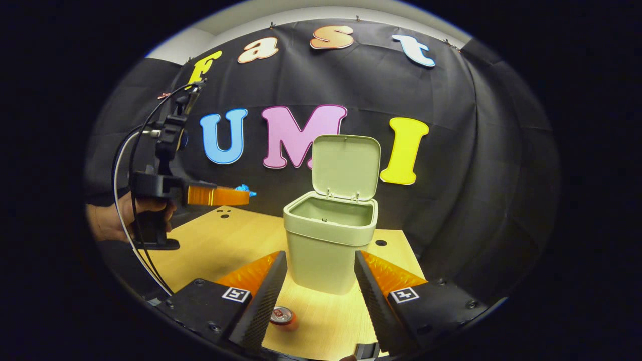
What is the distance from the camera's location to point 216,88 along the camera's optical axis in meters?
0.533

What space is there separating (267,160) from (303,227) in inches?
18.90

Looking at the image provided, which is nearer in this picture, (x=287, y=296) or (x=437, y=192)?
(x=287, y=296)

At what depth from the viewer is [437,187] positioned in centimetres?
57.7

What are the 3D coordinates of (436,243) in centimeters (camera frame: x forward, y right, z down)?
(62.2, 59.2, 34.2)

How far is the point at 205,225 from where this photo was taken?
0.657 m

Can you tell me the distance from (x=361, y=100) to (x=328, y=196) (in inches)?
16.60

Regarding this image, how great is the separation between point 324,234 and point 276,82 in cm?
68.3

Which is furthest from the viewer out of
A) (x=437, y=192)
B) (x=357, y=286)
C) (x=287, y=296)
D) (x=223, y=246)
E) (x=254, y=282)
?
(x=437, y=192)

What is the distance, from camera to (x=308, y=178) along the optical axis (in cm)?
68.0

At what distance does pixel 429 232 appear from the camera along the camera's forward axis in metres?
0.664

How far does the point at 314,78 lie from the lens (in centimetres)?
51.3

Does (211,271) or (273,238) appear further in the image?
(273,238)

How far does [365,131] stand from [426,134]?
0.254 m

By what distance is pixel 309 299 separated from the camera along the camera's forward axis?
34.0cm

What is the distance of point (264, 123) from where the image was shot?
24.18 inches

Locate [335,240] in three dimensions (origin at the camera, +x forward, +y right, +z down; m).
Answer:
(0.290, 0.025, 0.119)

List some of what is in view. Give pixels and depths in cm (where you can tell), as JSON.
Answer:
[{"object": "desk", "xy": [220, 245], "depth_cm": 53.1}, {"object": "pop can", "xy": [282, 316]}]
